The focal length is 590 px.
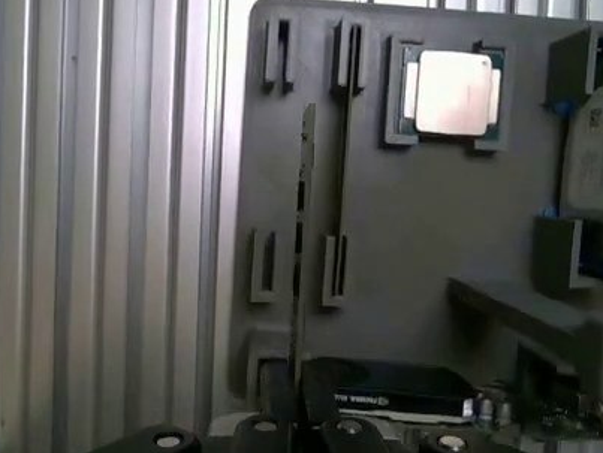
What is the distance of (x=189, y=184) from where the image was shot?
0.316 metres

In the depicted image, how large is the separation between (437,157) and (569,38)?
86mm

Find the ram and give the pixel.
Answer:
[302,219]

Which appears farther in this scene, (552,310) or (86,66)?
(86,66)

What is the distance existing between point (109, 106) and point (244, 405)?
0.589 ft

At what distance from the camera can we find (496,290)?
29.7cm

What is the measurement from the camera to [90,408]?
316mm

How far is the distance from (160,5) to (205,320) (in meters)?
0.174

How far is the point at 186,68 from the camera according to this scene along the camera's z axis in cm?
31.2

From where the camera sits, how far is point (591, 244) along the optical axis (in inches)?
11.77

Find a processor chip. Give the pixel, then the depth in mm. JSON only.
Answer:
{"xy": [457, 94], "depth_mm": 308}

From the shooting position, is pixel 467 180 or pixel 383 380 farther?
pixel 467 180

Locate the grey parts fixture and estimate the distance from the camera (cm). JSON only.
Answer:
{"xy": [367, 219], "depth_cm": 31.9}

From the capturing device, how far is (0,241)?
30.4 centimetres

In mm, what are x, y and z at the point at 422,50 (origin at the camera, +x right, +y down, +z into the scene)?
(62, -91, 307)

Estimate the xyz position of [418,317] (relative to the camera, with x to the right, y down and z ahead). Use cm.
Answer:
(6.2, 4.9, 32.6)

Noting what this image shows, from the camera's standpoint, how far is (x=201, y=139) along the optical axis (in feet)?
1.035

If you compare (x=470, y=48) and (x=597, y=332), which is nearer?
(x=597, y=332)

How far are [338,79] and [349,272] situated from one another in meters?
0.101

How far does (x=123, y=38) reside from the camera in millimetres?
308
